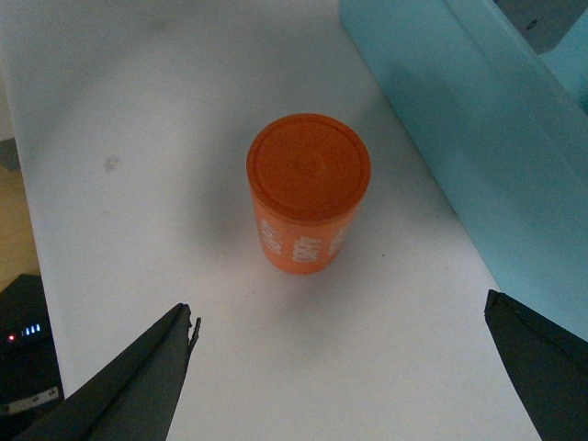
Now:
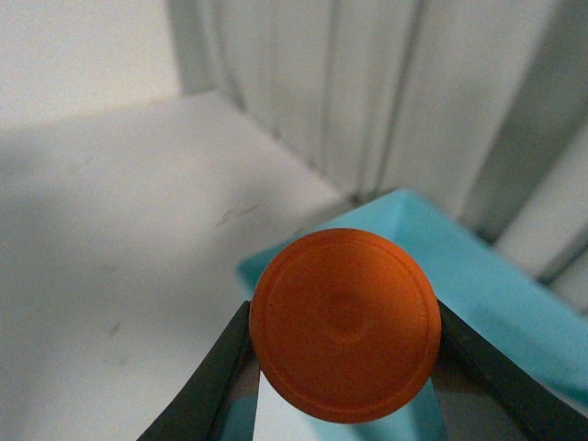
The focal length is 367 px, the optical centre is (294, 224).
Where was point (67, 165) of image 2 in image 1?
out of view
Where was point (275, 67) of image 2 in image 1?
out of view
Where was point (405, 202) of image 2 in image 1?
out of view
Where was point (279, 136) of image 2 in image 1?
out of view
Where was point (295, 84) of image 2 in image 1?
out of view
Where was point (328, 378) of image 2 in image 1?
moved
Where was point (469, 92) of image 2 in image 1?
out of view
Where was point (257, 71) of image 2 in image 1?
out of view
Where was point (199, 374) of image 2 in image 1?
on the gripper
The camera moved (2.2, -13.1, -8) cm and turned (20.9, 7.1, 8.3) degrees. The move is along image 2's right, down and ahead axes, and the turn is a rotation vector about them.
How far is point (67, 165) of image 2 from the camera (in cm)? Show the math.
Same point in image 1: out of view, so can't triangulate
Depth ~ 57.0 cm
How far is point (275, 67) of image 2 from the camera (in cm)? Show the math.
Same point in image 1: out of view, so can't triangulate
Depth ~ 56.0 cm
